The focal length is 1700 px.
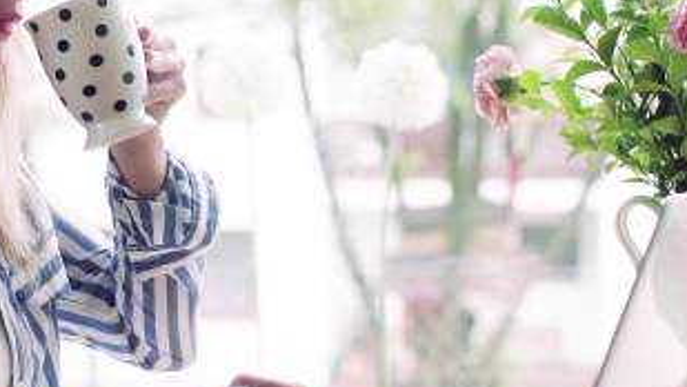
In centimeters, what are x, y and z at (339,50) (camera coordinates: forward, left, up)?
(249, 1, 21)

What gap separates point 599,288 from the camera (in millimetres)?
2452

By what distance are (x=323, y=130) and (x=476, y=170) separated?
23cm

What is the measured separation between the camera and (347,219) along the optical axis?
2517mm

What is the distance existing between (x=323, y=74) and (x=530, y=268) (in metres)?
0.41

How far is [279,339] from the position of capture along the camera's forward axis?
258 cm

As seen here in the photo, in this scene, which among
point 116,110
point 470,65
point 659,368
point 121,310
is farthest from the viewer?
point 470,65

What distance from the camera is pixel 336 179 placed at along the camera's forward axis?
2514 mm

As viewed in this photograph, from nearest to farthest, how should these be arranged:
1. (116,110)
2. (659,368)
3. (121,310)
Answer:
(659,368), (116,110), (121,310)

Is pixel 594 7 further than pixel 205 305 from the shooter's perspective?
No

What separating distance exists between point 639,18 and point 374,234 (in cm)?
103

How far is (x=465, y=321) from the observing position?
250 centimetres

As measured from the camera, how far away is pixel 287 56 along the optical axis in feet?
8.21

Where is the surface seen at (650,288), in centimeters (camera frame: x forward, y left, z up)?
(110, -19, -6)

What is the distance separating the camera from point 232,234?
8.40 ft

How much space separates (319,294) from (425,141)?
29 centimetres

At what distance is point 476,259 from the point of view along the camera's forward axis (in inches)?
97.3

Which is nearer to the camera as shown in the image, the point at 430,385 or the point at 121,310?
the point at 121,310

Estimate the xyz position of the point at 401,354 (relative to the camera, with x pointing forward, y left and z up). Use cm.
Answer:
(253, -8, -24)

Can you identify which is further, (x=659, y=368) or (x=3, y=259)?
(x=3, y=259)

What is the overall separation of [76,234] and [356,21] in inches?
29.7

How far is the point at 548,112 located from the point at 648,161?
0.33 feet

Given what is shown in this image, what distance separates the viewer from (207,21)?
2.52 m
